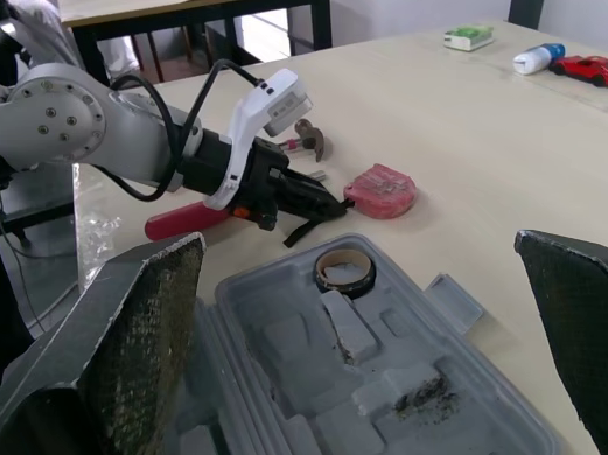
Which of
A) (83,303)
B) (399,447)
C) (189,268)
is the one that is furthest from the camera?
(399,447)

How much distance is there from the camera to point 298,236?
0.391 metres

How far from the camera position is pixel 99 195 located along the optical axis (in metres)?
0.472

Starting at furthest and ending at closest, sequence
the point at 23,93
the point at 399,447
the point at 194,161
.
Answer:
the point at 194,161
the point at 23,93
the point at 399,447

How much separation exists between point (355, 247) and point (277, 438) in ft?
0.531

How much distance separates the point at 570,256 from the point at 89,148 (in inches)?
11.58

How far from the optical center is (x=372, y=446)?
0.232 metres

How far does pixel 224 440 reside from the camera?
0.233m

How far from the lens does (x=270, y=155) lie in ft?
1.179

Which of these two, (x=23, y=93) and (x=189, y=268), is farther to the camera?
(x=23, y=93)

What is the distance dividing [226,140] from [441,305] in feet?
0.637

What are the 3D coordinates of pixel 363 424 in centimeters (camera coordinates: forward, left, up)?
(24.3, -3.2, -10.4)

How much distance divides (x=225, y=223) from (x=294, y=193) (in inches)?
2.98

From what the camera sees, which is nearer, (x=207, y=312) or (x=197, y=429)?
(x=197, y=429)

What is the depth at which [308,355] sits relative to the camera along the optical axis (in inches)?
11.12

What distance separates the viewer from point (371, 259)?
1.118 ft

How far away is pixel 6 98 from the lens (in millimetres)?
282

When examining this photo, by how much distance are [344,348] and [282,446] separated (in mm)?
71

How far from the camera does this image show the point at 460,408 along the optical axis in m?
0.241

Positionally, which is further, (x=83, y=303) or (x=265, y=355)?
(x=265, y=355)

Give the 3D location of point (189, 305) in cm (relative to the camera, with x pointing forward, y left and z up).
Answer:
(9.5, 2.4, -1.6)

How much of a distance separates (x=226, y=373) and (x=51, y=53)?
1332mm

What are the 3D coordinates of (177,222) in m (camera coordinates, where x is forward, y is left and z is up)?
(0.374, 0.102, 0.005)
